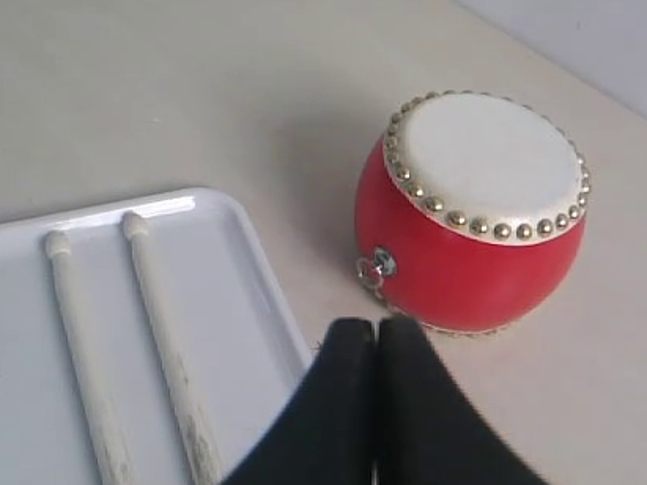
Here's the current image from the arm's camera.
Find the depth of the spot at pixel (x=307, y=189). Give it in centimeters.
Approximately 54.0 cm.
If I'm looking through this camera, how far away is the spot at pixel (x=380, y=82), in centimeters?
Approximately 63.1 cm.
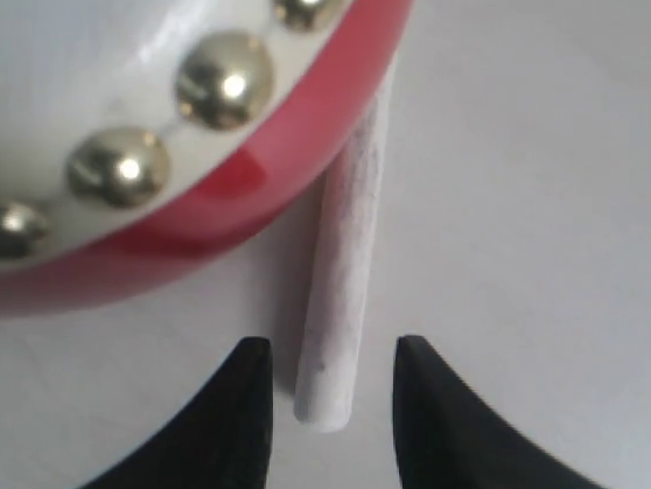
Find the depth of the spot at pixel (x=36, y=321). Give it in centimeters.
Approximately 15.0 cm.
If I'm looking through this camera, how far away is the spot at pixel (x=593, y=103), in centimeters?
Approximately 15.6 cm.
